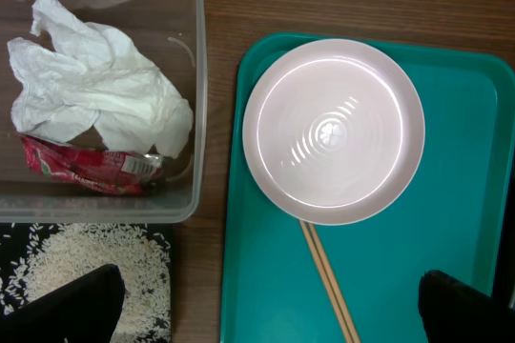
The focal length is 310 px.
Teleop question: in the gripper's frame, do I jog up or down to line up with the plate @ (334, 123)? down
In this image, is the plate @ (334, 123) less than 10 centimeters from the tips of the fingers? no
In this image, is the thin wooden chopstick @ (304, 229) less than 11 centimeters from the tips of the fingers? no
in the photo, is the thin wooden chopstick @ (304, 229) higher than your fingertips yes
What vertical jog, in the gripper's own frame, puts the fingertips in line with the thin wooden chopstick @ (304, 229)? down: 13.2 centimeters
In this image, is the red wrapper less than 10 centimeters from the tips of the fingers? no
